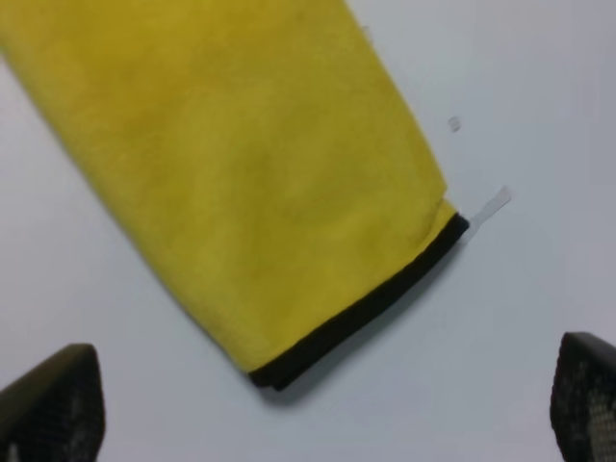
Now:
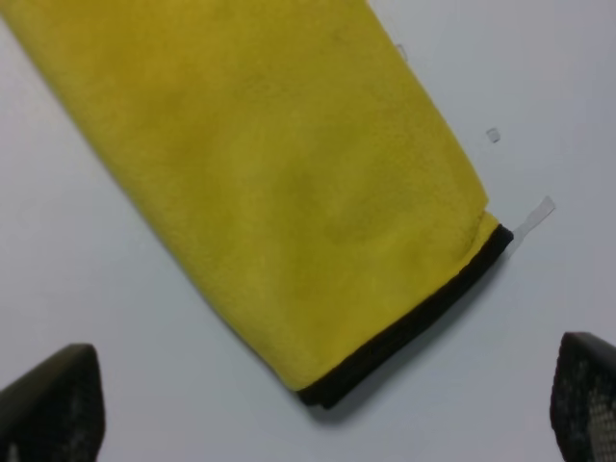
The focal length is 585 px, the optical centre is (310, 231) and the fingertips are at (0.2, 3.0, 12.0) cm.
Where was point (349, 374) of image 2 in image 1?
[302, 357]
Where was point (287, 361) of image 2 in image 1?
[239, 342]
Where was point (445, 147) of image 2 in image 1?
[406, 132]
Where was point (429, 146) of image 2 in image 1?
[391, 131]
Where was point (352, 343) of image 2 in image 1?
[306, 325]
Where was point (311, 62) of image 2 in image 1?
[275, 41]
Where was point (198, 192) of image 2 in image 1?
[152, 170]
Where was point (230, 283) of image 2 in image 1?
[183, 263]
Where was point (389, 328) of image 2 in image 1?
[345, 311]
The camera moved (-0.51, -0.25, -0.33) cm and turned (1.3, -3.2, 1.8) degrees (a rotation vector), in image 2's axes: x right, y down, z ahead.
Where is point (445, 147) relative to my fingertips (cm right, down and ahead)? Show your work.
Match in image 1: (406, 132)
Lens distortion: small
With the camera's turn undone = (406, 132) rotated by (-1.3, 3.2, -1.8) degrees = (436, 141)
Disparity in x = 436 - 445 = -9 px, too small to triangulate
Depth by eye: about 29.5 cm
Right of the camera = (x - centre x) * depth / focal length = (445 - 310) * 29.5 / 585 = 6.8 cm
Down from the camera = (y - centre y) * depth / focal length = (147 - 231) * 29.5 / 585 = -4.2 cm
Offset = (right, down, depth) - fingertips = (6.8, -4.2, 29.5) - (0.2, 3.0, 12.0) = (6.6, -7.2, 17.5) cm
If I closed now, would that point be between the fingertips? no
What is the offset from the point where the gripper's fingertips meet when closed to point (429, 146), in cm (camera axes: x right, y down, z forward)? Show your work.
Match in image 1: (391, 131)
Lens distortion: small
With the camera's turn undone = (391, 131) rotated by (-1.3, 3.2, -1.8) degrees = (421, 141)
Disparity in x = 421 - 429 = -8 px, too small to triangulate
Depth by eye: about 29.4 cm
Right of the camera = (x - centre x) * depth / focal length = (429 - 310) * 29.4 / 585 = 6.0 cm
Down from the camera = (y - centre y) * depth / focal length = (146 - 231) * 29.4 / 585 = -4.3 cm
Offset = (right, down, depth) - fingertips = (6.0, -4.3, 29.4) - (0.2, 3.0, 12.0) = (5.8, -7.3, 17.4) cm
If I closed now, would that point be between the fingertips? no
